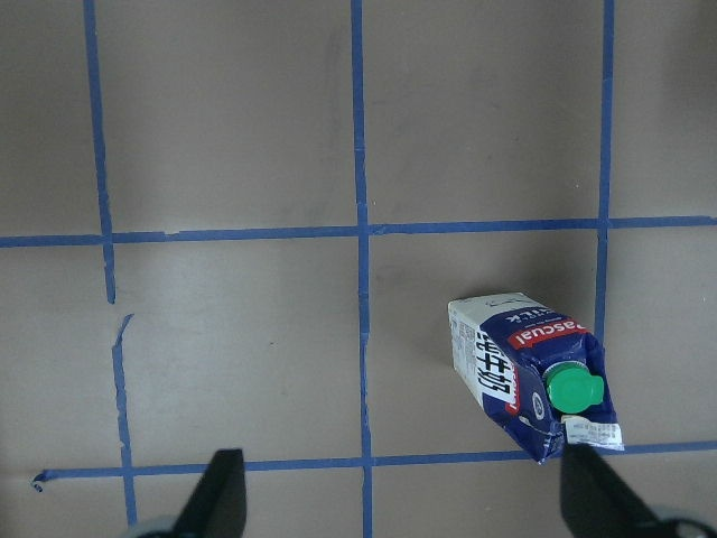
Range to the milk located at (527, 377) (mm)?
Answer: 348
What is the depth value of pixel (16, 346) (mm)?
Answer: 506
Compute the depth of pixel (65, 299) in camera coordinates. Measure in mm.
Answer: 502
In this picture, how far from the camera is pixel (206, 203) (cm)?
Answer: 49.4
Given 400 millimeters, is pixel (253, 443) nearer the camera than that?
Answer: no
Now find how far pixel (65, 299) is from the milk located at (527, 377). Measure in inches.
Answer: 16.9
